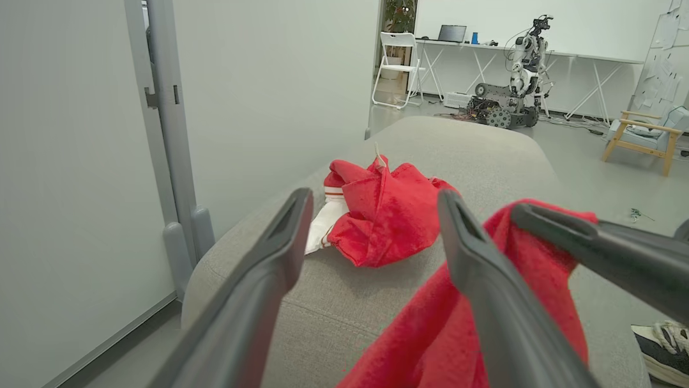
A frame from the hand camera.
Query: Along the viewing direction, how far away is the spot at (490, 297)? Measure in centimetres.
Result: 6.8 cm
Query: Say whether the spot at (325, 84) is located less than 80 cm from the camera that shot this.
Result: No
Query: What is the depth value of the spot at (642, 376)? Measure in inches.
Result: 10.7 in
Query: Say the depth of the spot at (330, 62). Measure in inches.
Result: 40.9 in
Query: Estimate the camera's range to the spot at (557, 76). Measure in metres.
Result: 3.184 m
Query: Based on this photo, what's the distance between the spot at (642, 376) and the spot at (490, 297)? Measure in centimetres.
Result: 35.9 cm
